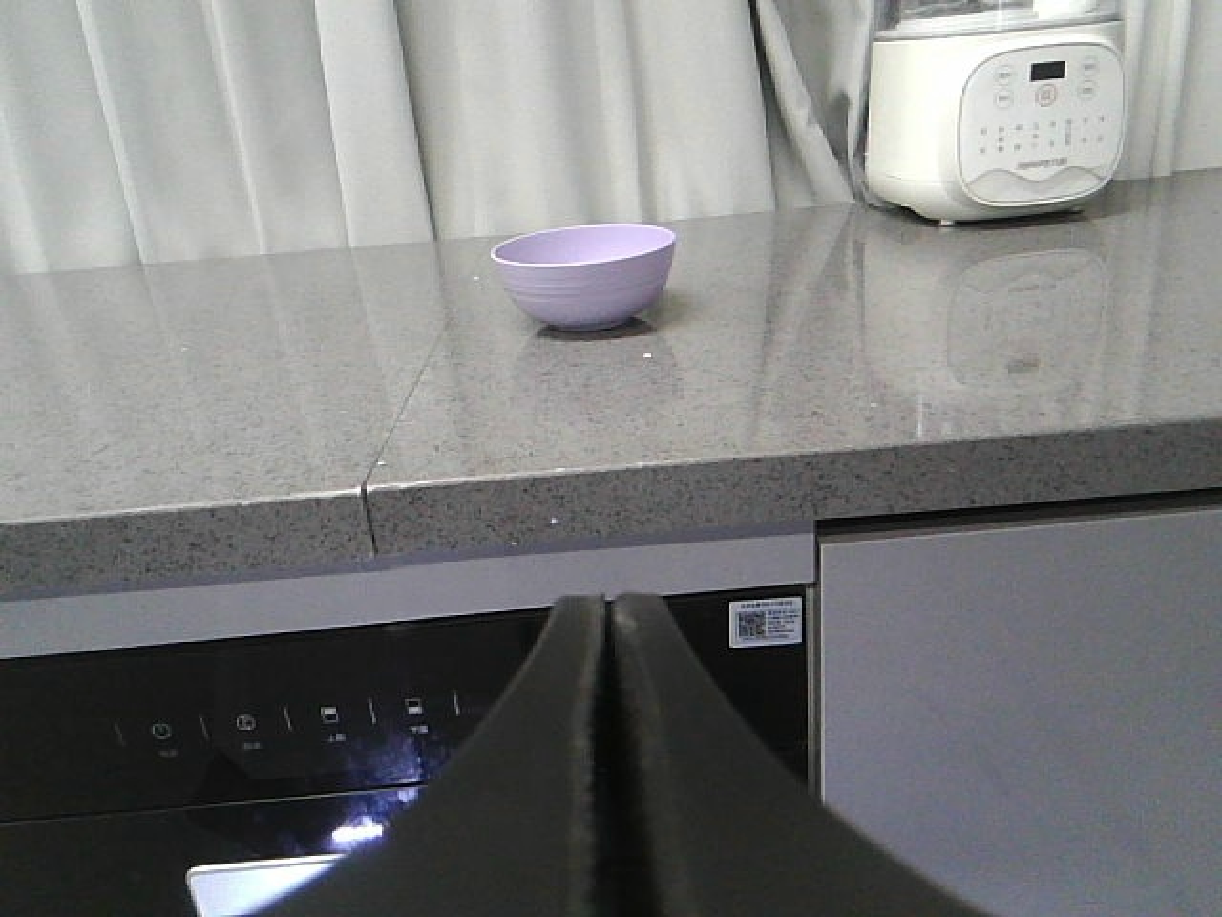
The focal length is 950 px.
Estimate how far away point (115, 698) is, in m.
0.528
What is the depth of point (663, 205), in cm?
106.6
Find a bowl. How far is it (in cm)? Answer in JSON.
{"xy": [579, 277], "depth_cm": 62.8}
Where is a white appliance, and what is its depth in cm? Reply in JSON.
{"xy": [995, 94], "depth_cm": 80.9}
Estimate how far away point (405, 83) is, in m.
0.993
